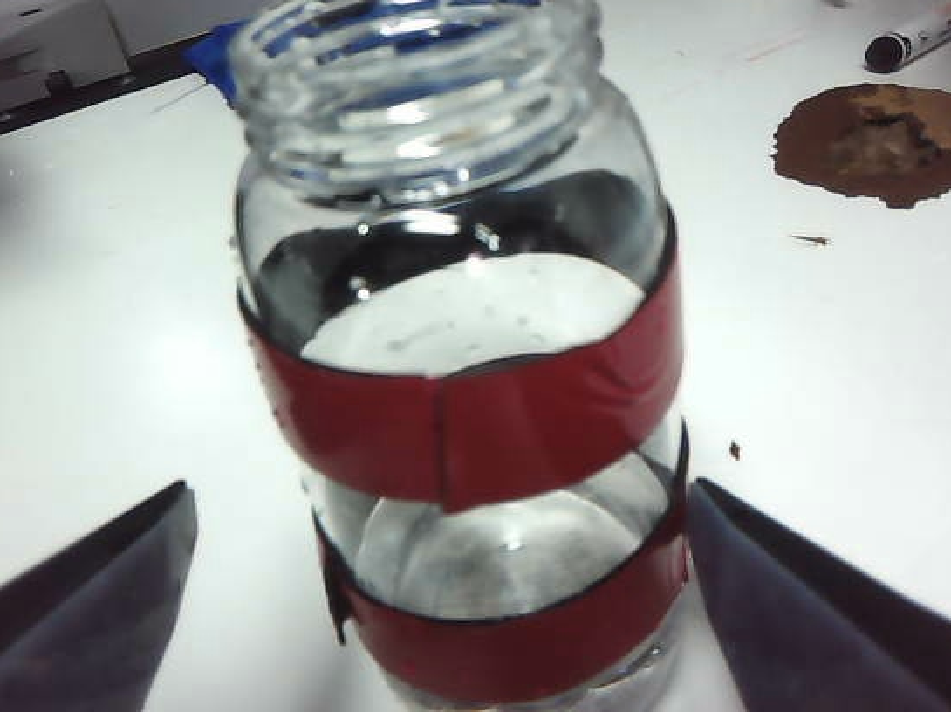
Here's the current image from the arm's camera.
Query: depth of the brown stain near column 894, row 143
[A] 0.302 metres [B] 0.138 metres
Result: A
Query: how much further does the gripper need to advance to be level with the marker pen
[A] 0.442 metres [B] 0.204 metres [C] 0.649 metres [D] 0.300 metres
Result: D
Query: Give the horizontal offset in the image from the fingertips to the brown stain near column 894, row 143.
[A] 0.182 metres right [B] 0.182 metres left
Result: A
Query: Which direction, left or right, aligns the end effector with the marker pen?
[A] right [B] left
Result: A
